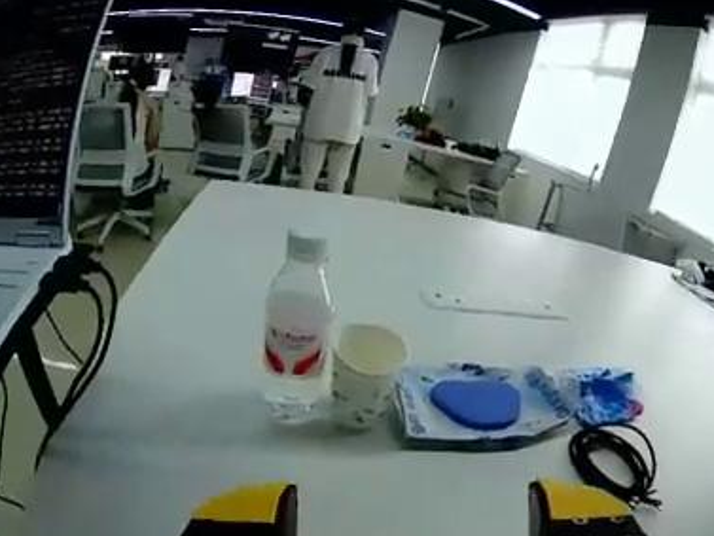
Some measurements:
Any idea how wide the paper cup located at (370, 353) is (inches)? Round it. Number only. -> 2
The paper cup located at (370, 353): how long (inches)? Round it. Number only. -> 4
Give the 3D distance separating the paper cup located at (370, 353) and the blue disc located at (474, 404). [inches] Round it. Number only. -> 5
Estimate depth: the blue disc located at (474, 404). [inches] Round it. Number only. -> 16
